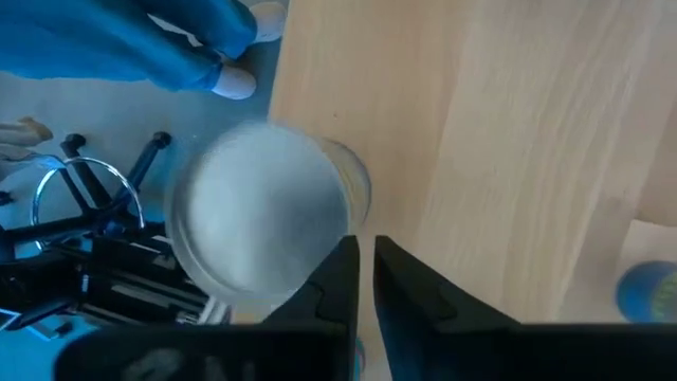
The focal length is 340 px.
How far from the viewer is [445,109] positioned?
19.5 cm

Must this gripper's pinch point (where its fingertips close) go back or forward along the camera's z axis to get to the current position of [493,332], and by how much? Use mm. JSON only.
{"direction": "back", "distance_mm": 70}

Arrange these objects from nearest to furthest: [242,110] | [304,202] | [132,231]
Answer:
[304,202]
[132,231]
[242,110]

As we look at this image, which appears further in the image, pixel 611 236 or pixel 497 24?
pixel 611 236

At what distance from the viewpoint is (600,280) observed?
12.78 inches

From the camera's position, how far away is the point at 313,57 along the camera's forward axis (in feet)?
0.676

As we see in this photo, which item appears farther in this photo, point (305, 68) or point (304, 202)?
point (305, 68)

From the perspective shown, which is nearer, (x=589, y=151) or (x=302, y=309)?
(x=302, y=309)

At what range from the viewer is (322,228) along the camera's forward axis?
0.390 feet

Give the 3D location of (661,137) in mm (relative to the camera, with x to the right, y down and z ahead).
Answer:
(283, -46, 300)

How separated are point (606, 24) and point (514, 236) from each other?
0.117 metres

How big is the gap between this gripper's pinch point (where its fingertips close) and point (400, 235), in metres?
0.103

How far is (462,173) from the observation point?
19.6 centimetres

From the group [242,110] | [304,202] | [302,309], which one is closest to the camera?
[302,309]

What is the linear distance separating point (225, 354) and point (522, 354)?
0.101 ft

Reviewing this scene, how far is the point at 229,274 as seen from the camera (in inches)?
4.86

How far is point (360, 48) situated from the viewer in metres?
0.200

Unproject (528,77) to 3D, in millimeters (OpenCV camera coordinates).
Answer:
(102, -60, 184)

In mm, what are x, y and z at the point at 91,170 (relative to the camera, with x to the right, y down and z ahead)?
(-953, -71, 1331)

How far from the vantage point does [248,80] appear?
1.218 meters

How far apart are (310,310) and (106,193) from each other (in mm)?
1571

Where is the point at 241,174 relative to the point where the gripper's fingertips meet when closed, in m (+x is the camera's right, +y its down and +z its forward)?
(-0.044, -0.024, 0.012)

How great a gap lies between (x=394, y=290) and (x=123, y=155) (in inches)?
62.89

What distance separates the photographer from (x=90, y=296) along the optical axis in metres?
0.436

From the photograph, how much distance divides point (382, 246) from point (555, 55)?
0.519ft

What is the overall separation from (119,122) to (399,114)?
1.514 metres

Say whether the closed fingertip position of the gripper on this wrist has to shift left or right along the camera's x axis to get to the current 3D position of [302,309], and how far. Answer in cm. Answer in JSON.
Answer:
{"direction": "left", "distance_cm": 1.7}
